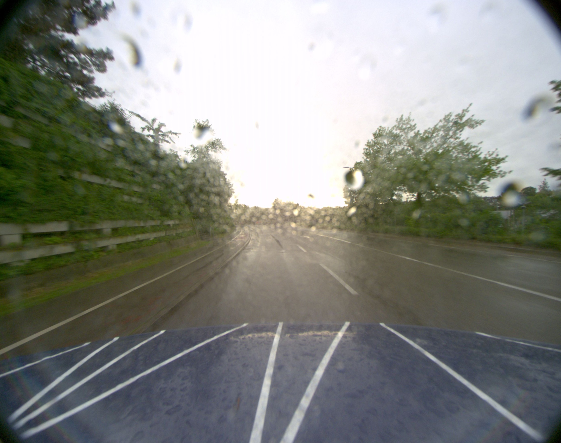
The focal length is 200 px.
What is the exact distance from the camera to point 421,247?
964 centimetres

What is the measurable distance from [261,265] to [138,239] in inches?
211

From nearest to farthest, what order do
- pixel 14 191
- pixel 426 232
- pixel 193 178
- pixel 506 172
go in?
pixel 14 191 < pixel 426 232 < pixel 506 172 < pixel 193 178

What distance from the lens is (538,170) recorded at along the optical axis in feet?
23.3

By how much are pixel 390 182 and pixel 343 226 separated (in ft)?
39.3

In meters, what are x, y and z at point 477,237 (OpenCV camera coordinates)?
(9.65, 0.68, 9.69)

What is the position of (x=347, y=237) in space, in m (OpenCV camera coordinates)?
(5.14, 1.07, 15.38)

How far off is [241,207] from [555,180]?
27314 millimetres

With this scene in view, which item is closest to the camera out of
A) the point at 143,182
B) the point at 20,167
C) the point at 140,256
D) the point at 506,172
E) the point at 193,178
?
the point at 20,167

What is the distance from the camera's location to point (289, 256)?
8811 millimetres

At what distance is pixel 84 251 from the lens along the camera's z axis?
5.83 m

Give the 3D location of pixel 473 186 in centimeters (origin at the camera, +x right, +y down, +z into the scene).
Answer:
(1225, -240, 1260)

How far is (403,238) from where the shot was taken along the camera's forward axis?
44.0 ft

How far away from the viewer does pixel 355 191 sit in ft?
75.3

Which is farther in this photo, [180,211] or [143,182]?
[180,211]

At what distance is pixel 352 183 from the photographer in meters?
23.7

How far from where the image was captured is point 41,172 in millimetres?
5263

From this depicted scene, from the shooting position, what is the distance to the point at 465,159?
1470cm

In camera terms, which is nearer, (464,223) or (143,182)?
(143,182)

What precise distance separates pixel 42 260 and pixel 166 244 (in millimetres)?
5508

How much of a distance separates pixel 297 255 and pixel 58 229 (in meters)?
7.81

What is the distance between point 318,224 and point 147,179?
2728 centimetres

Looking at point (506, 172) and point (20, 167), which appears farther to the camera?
point (506, 172)
